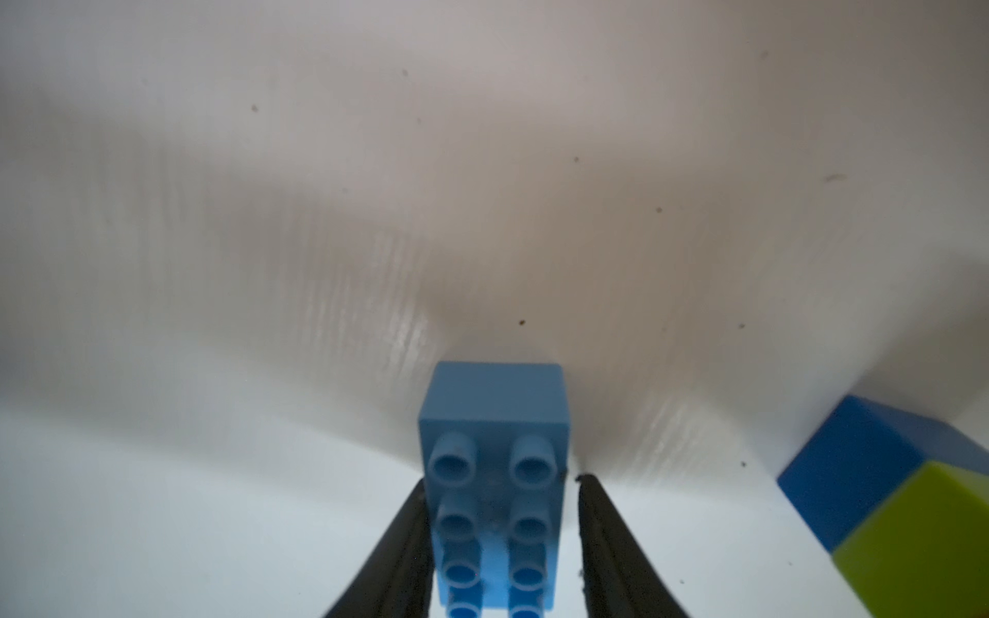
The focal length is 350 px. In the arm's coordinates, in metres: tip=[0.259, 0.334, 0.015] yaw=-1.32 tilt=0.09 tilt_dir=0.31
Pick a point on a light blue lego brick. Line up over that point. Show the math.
Light blue lego brick: pixel (495, 427)
Spot straight below the gripper: (500, 502)
Error right in the picture ≈ -0.001 m
Error up in the picture ≈ 0.034 m
Picture right, in the arm's axes = (cos(yaw), sin(yaw)) = (cos(-1.32), sin(-1.32)) = (0.248, -0.969)
Picture up, in the arm's axes = (-sin(yaw), cos(yaw)) = (0.969, 0.248)
Move = error right · picture right + error up · picture up = -0.001 · (0.248, -0.969) + 0.034 · (0.969, 0.248) = (0.033, 0.009) m
Goal = tip + move = (0.259, 0.334) + (0.033, 0.009) = (0.292, 0.343) m
Distance to move = √(0.033² + 0.009²) = 0.034 m
Already lined up (within 0.02 m)? 0.034 ≥ 0.02, so no
